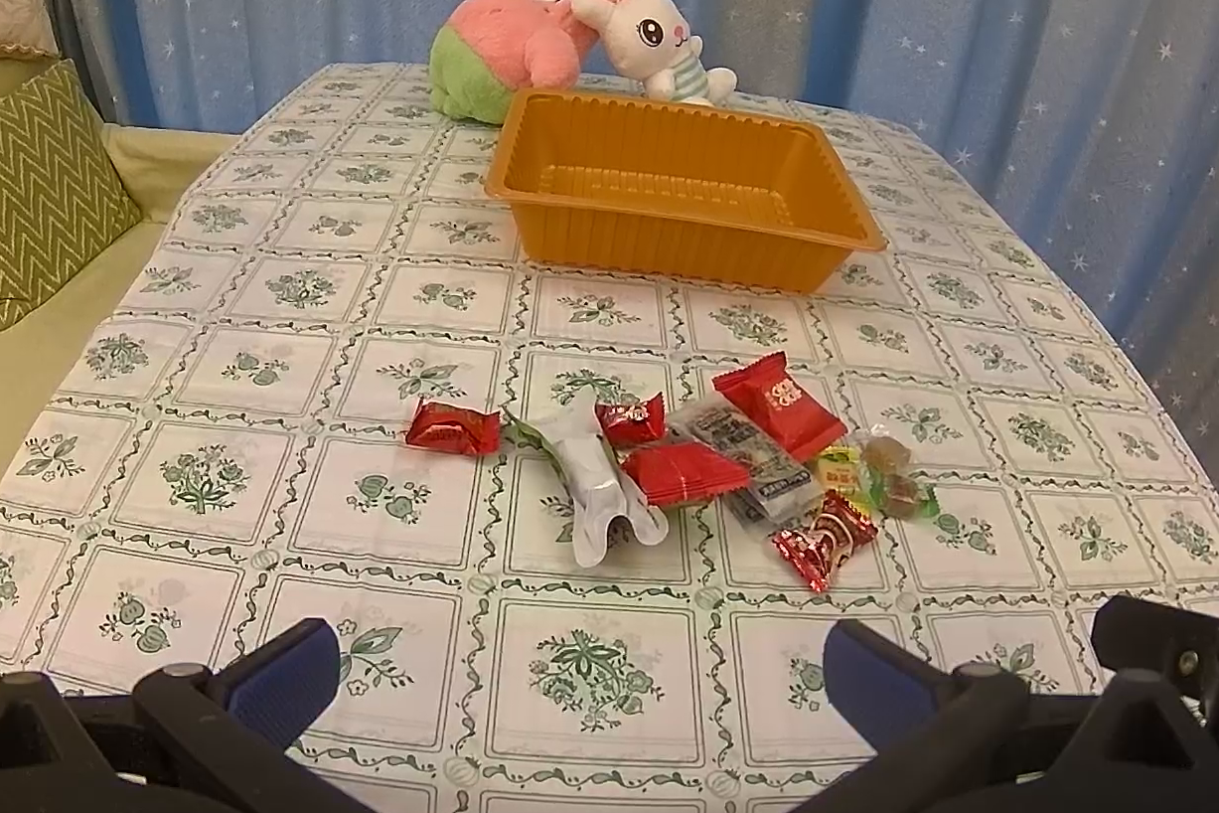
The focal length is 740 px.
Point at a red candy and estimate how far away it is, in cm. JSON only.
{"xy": [445, 429], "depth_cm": 36.1}
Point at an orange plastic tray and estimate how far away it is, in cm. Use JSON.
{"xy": [616, 182], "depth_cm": 60.4}
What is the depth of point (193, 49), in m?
1.093
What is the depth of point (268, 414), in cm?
37.6
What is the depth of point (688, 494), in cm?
31.7
